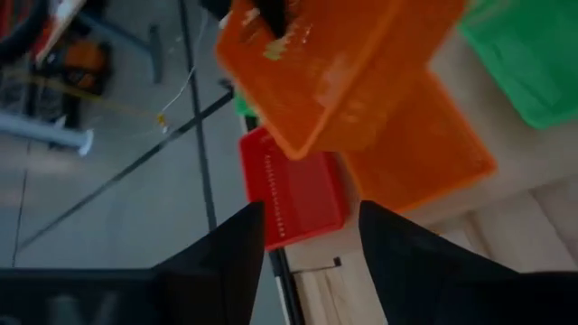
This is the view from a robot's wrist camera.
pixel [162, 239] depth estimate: 2.2m
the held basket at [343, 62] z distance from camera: 0.2m
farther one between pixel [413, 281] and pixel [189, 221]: pixel [189, 221]
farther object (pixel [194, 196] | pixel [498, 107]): pixel [194, 196]
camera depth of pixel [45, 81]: 3.4m
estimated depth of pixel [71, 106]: 3.7m
